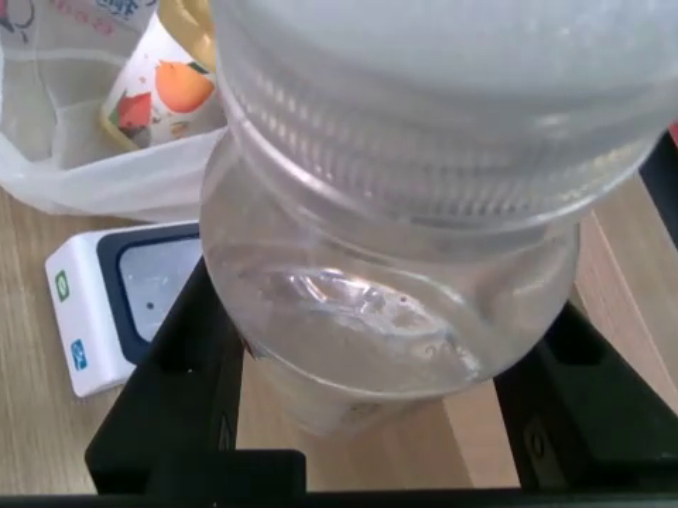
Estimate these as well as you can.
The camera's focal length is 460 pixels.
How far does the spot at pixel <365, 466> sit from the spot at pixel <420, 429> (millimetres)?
89 mm

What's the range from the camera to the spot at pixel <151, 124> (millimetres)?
344 mm

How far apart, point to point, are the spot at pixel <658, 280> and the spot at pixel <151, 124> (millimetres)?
384 mm

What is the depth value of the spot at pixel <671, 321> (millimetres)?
317 mm

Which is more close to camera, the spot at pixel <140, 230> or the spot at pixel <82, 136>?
The spot at pixel <140, 230>

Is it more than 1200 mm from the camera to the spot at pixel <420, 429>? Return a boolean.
False

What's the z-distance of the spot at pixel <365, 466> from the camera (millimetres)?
420 mm

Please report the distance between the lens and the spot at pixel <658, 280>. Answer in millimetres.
332 mm

